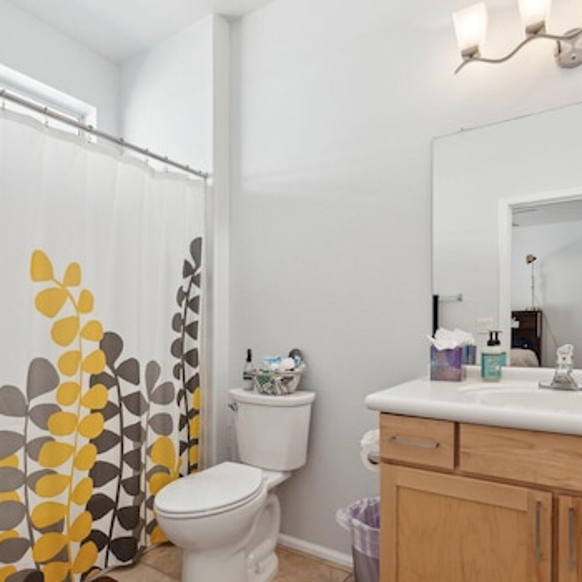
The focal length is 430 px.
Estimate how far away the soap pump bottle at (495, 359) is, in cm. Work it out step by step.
Edge pixels: (494, 330), (492, 381)
Physical size ≈ 18.4 cm
Size in pixels = √((494 − 492)² + (381 − 330)²) = 51 px
Distance = focal length × physical size ÷ size in pixels = 430 × 18.4 ÷ 51 = 155.1 cm
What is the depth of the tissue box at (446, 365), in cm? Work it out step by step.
Edge pixels: (447, 348), (447, 381)
Physical size ≈ 12.2 cm
Size in pixels = 381 − 348 = 33 px
Distance = focal length × physical size ÷ size in pixels = 430 × 12.2 ÷ 33 = 159.0 cm
